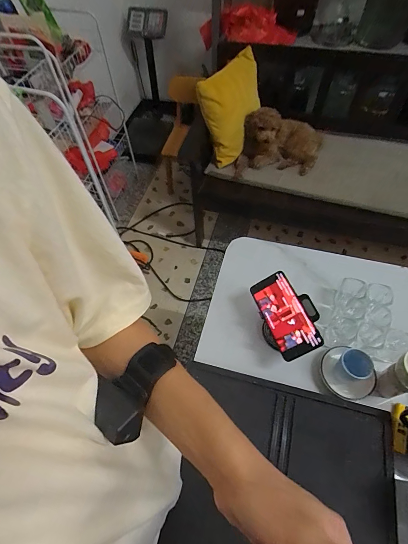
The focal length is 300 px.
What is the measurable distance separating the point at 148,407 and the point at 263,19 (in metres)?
1.490

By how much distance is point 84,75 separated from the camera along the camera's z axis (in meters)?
1.327

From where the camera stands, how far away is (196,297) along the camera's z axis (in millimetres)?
1506

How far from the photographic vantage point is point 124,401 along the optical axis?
0.278 m

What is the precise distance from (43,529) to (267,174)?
1314 millimetres

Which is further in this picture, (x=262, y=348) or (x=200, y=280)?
(x=200, y=280)

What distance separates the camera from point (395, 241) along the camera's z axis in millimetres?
1331

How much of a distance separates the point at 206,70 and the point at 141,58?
21.06 inches

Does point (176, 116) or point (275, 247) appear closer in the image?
point (275, 247)

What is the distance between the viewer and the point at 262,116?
114.7cm

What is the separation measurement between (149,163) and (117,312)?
68.39 inches

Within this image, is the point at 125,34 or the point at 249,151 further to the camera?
the point at 125,34

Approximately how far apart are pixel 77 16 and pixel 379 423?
1.571 m

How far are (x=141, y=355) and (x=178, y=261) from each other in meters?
1.325

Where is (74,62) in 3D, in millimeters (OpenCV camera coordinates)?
(-502, -814, 1184)

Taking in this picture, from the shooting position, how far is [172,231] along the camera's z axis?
5.583 ft

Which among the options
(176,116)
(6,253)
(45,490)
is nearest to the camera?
(6,253)

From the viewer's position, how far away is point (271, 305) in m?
0.599

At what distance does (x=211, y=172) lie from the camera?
4.460ft

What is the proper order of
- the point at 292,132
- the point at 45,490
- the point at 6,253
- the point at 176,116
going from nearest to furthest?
1. the point at 6,253
2. the point at 45,490
3. the point at 292,132
4. the point at 176,116

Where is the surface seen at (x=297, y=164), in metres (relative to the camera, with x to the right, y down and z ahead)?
(0.400, -0.460, 1.302)

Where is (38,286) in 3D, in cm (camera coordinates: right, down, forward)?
(-11.3, 1.0, 20.8)

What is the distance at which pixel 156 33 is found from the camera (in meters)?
1.533
